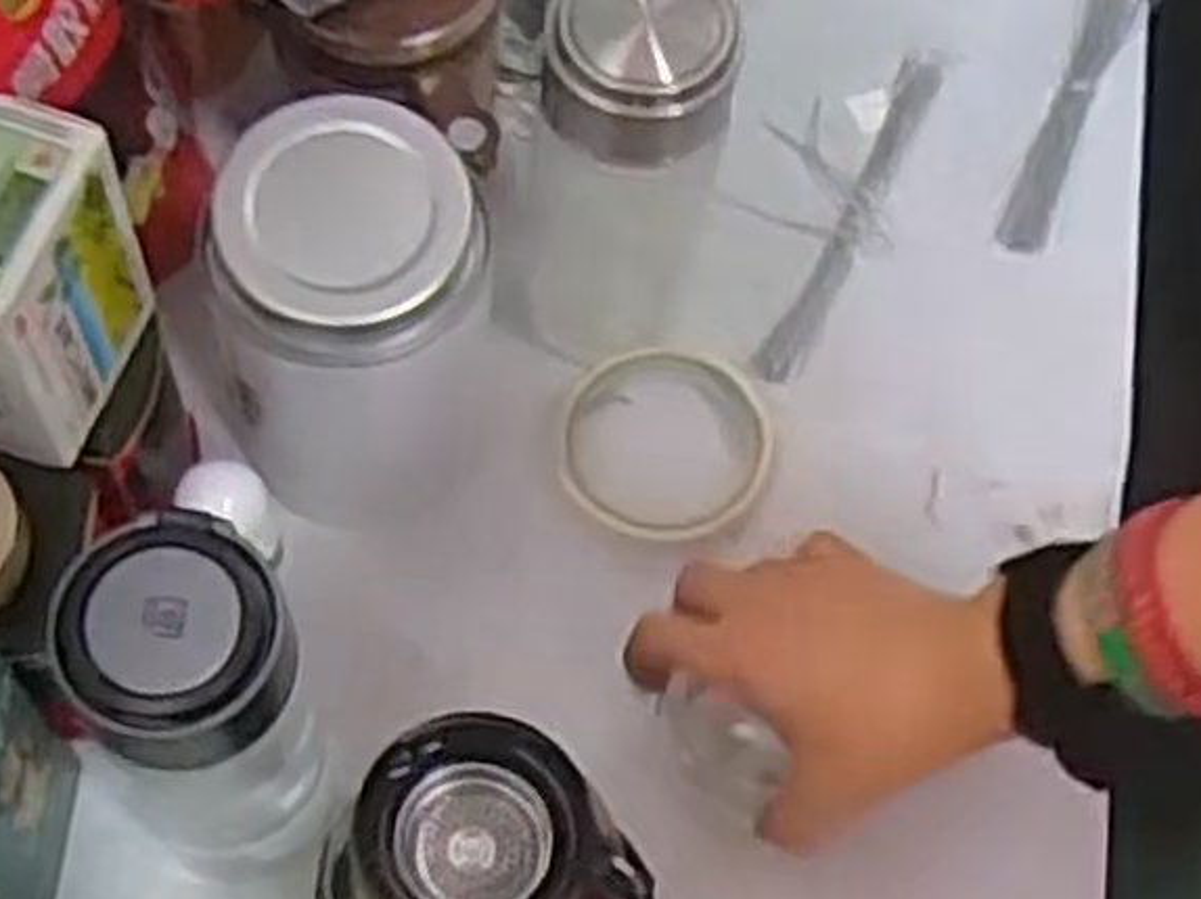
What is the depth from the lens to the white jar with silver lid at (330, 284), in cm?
60.6
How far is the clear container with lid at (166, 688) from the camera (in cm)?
53.9
